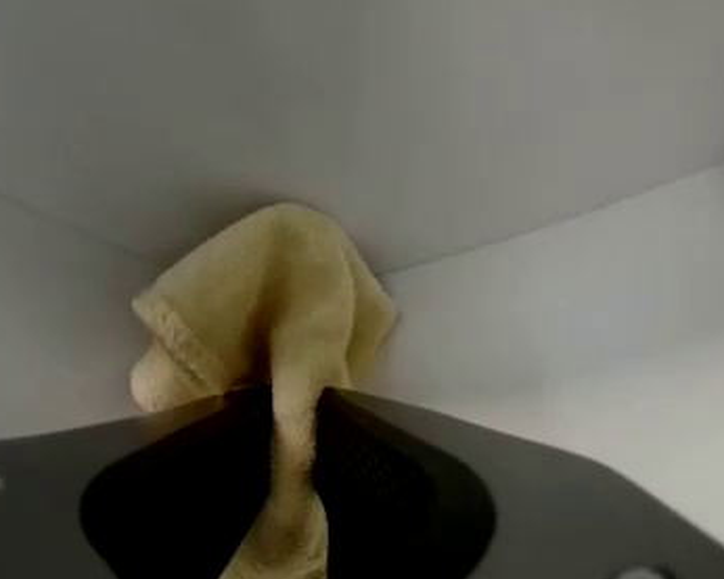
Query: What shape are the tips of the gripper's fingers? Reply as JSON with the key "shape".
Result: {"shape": "wedge-like with rounded corners"}
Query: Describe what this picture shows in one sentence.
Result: A gripper with dark fingers holds a crumpled pale yellow cloth against plain grey and white surfaces.
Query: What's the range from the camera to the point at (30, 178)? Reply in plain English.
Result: The point at (30, 178) lies at roughly 0.058m from the camera.
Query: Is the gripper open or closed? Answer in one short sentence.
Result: It is closed on the item it is holding.
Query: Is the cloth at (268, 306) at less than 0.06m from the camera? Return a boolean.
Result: False
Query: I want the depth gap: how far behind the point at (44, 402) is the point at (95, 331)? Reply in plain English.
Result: The range offset of the point at (95, 331) beyond the point at (44, 402) is 0.020m.
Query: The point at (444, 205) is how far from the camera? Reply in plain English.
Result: The distance between the lens and the point at (444, 205) is 0.100m.
